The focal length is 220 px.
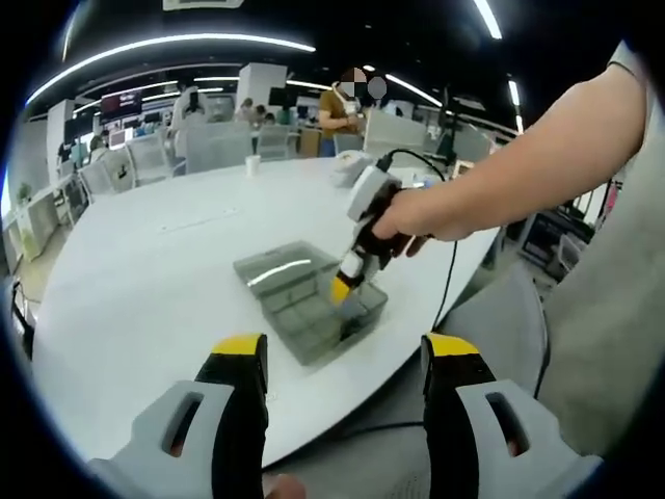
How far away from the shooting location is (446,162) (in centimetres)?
196.1

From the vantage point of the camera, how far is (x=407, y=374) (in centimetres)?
26.6

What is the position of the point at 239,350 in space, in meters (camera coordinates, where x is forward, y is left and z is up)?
(0.082, 0.046, -0.049)

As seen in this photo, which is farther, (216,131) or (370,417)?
(216,131)

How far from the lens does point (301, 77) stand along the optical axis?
4055 millimetres

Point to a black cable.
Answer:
(449, 281)

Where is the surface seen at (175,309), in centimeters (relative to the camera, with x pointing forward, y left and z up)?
(28.1, 28.2, -11.5)

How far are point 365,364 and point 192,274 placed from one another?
1.156 ft

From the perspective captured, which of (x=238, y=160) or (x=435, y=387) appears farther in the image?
(x=238, y=160)

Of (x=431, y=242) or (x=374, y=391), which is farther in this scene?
(x=431, y=242)

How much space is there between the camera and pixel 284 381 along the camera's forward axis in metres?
0.23

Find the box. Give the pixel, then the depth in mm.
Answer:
(301, 312), 336 mm

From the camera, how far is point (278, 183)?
33.85 inches

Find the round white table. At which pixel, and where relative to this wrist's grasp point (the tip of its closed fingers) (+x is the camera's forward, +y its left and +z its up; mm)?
[156,260], offset (240, 416, 7)

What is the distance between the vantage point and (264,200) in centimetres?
70.0

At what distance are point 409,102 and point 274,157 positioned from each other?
3933mm

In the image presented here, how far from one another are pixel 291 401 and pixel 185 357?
0.16m

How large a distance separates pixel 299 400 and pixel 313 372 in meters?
0.04

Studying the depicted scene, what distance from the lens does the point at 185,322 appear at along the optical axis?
26.7 centimetres

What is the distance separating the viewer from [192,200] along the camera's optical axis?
25.40 inches

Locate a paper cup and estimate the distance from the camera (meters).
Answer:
[251, 163], 0.928 meters
